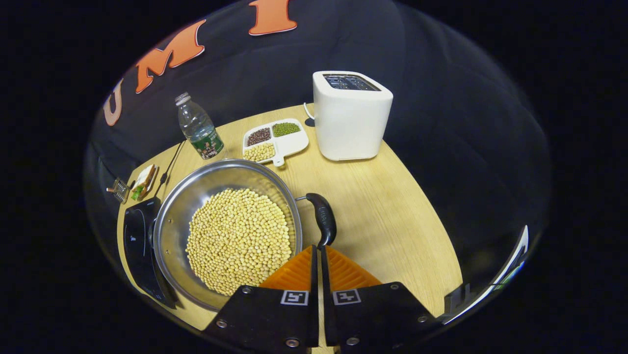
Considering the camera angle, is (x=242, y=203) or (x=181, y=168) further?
(x=181, y=168)

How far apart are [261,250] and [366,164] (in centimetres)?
26.2

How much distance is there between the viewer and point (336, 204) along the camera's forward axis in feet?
0.831

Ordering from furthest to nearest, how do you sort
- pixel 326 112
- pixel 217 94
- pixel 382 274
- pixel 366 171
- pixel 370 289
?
1. pixel 217 94
2. pixel 366 171
3. pixel 326 112
4. pixel 382 274
5. pixel 370 289

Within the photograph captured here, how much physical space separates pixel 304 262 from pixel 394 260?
0.514 feet

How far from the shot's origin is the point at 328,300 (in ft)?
0.202

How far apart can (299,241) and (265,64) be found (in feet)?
1.987

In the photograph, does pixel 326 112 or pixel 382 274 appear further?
pixel 326 112

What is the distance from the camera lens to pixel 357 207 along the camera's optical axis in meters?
0.247

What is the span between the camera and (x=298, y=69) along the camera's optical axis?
1.423 feet

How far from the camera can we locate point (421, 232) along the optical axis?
0.663 feet

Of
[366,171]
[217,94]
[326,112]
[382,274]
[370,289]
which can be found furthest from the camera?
[217,94]

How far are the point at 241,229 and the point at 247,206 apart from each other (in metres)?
0.049

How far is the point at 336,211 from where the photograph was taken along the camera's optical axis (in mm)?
245

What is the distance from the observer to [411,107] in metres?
0.510

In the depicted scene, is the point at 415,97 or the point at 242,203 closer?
the point at 242,203

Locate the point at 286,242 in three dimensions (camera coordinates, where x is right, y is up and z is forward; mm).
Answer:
(-41, -101, 210)

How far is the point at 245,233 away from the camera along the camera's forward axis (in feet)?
0.731

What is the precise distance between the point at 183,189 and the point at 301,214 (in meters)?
0.232

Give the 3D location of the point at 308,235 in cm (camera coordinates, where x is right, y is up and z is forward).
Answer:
(-0.9, -9.3, 22.1)

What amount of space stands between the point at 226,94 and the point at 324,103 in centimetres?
47.2

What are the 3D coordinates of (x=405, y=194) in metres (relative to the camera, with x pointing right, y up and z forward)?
(0.166, -0.030, 0.252)

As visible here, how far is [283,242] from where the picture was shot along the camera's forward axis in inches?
8.29
